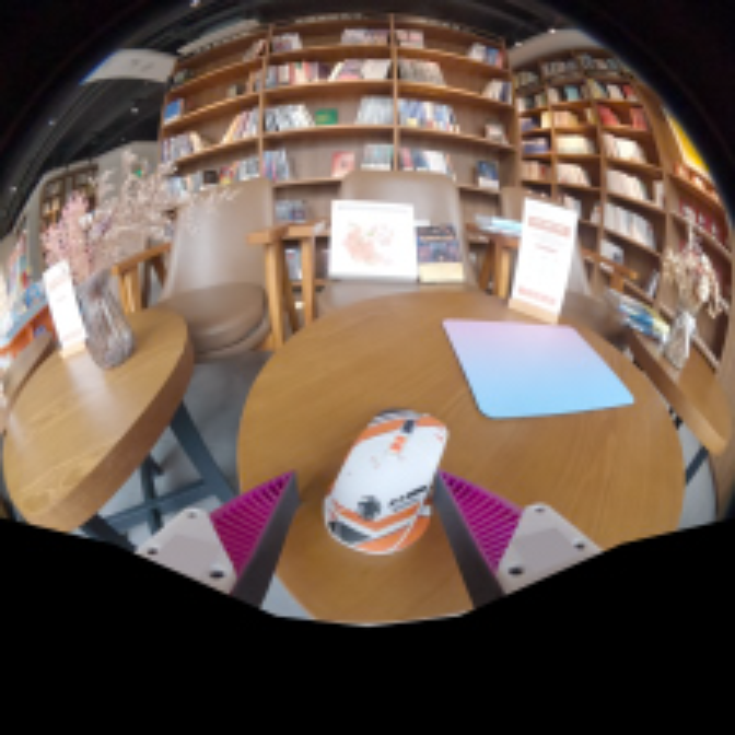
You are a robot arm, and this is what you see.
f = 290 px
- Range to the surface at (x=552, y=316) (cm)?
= 44.0
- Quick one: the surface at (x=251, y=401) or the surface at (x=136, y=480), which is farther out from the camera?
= surface at (x=136, y=480)
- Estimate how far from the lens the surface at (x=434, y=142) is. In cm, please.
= 154.6
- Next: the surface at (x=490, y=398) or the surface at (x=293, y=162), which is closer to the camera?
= surface at (x=490, y=398)
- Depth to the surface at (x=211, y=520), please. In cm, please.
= 9.1
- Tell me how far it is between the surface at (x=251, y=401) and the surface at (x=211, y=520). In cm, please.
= 19.8
